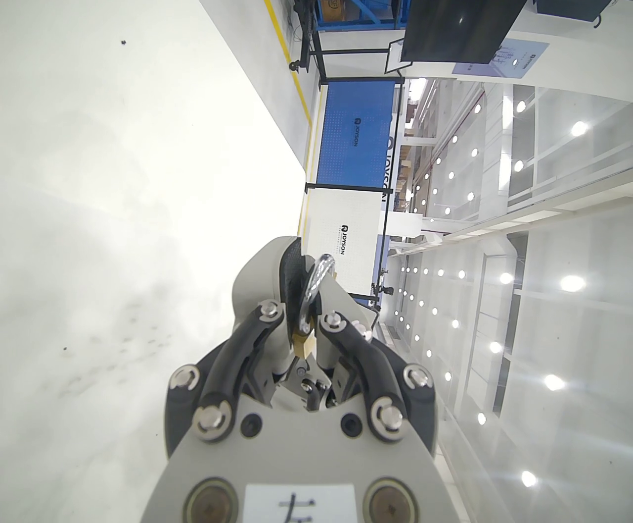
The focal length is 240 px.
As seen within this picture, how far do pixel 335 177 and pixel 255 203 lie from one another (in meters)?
3.046

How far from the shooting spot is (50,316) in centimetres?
14.3

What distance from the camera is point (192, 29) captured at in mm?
212

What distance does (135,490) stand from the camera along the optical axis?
238 mm

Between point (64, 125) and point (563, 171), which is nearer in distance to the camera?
point (64, 125)

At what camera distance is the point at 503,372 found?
13.881ft

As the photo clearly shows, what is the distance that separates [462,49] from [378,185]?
1519 mm

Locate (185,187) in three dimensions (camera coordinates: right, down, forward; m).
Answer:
(-0.128, -0.078, 0.245)

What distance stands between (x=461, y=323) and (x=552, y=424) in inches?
90.67

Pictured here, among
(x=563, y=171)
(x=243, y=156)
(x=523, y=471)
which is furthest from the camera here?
(x=523, y=471)

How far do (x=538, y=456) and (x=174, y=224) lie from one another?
586.2 cm

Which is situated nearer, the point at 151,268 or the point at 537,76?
the point at 151,268

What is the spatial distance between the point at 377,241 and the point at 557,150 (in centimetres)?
315.5

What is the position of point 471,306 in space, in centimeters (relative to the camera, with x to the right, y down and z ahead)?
(353.5, 96.7, 499.1)

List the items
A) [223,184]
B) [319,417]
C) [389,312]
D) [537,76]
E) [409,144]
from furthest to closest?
[389,312] → [409,144] → [537,76] → [223,184] → [319,417]

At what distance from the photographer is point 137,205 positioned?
0.641 feet

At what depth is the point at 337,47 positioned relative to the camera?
2.627 metres

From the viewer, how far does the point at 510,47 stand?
218.0cm

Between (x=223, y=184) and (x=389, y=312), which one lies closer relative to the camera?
(x=223, y=184)

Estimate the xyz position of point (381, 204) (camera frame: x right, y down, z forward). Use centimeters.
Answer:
(98.3, -75.4, 311.7)

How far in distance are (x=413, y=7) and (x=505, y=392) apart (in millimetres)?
5668

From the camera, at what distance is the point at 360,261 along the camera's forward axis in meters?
3.123

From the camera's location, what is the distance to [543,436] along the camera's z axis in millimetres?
3315
